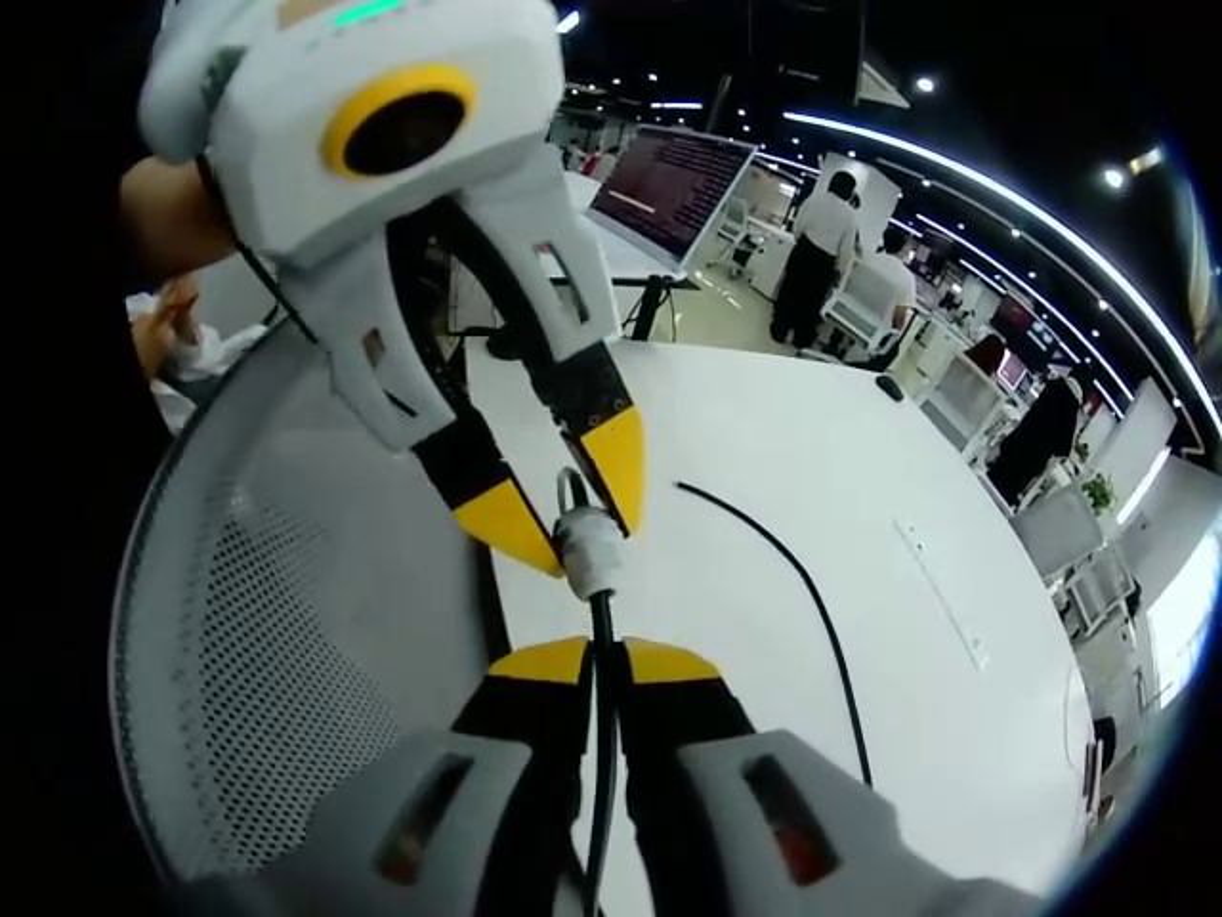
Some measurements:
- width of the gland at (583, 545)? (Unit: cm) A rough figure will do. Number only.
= 2
